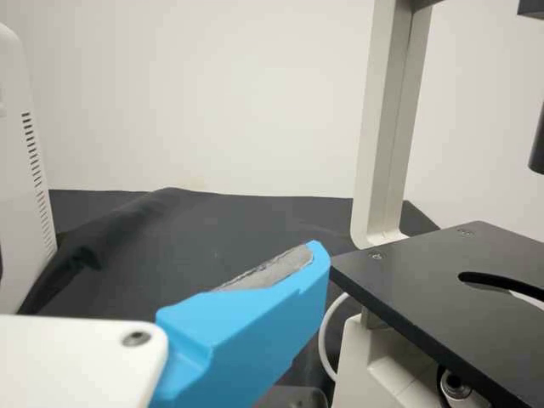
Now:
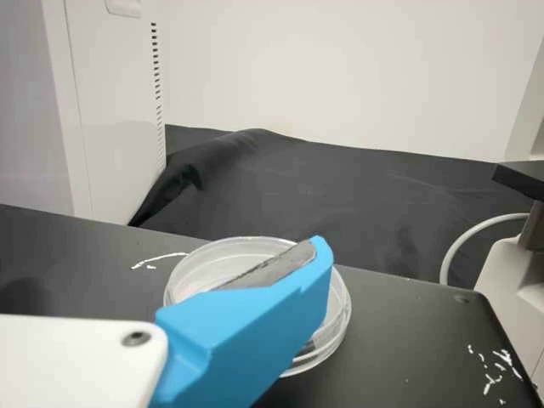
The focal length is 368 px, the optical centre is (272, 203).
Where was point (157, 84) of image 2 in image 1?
[36, 171]
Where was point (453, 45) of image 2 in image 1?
[340, 100]
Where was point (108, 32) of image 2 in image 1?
out of view
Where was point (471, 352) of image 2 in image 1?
out of view
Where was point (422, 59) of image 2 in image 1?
[316, 114]
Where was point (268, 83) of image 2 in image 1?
[175, 142]
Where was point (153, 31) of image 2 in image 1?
[26, 121]
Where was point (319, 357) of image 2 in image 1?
out of view
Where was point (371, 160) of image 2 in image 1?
[281, 210]
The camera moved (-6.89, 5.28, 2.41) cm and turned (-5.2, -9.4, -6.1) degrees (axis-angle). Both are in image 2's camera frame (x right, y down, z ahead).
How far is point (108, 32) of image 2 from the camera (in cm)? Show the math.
Match in image 1: out of view, so can't triangulate
Depth ~ 37.9 cm
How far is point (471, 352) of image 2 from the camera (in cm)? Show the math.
Match in image 1: out of view, so can't triangulate
Depth ~ 18.6 cm
